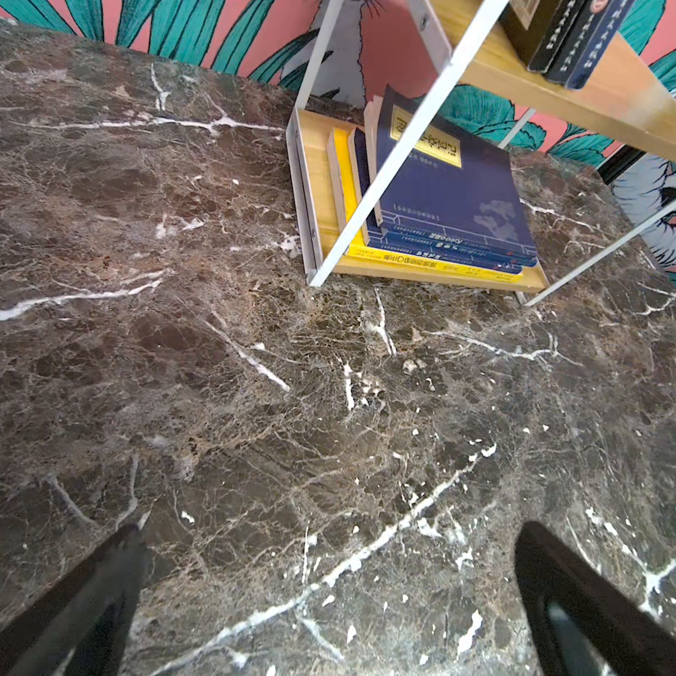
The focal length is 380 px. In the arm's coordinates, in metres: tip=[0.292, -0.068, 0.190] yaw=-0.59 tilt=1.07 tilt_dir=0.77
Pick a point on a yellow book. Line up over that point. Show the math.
Yellow book: at (344, 184)
Where the gripper would land: (220, 572)
Offset right in the image ≈ 0.067 m
Offset up in the image ≈ 0.297 m
Image right, in the arm's axes = (cos(yaw), sin(yaw)) = (cos(-0.59), sin(-0.59)) = (0.831, -0.556)
Image up, in the arm's axes = (-sin(yaw), cos(yaw)) = (0.556, 0.831)
Move = offset right × image right + offset up × image up = 0.067 × (0.831, -0.556) + 0.297 × (0.556, 0.831) = (0.221, 0.210) m
New position = tip + move = (0.292, -0.068) + (0.221, 0.210) = (0.513, 0.142) m
Distance to move = √(0.221² + 0.210²) = 0.305 m
Lined up before the move (within 0.02 m)? 0.305 ≥ 0.02, so no
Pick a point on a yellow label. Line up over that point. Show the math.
Yellow label: at (437, 144)
Where the gripper would land: (220, 572)
Offset right in the image ≈ 0.156 m
Offset up in the image ≈ 0.348 m
Image right, in the arm's axes = (cos(yaw), sin(yaw)) = (cos(-0.59), sin(-0.59)) = (0.831, -0.556)
Image up, in the arm's axes = (-sin(yaw), cos(yaw)) = (0.556, 0.831)
Move = offset right × image right + offset up × image up = 0.156 × (0.831, -0.556) + 0.348 × (0.556, 0.831) = (0.323, 0.202) m
New position = tip + move = (0.292, -0.068) + (0.323, 0.202) = (0.615, 0.134) m
Distance to move = √(0.323² + 0.202²) = 0.381 m
Lined up before the move (within 0.02 m)? 0.381 ≥ 0.02, so no
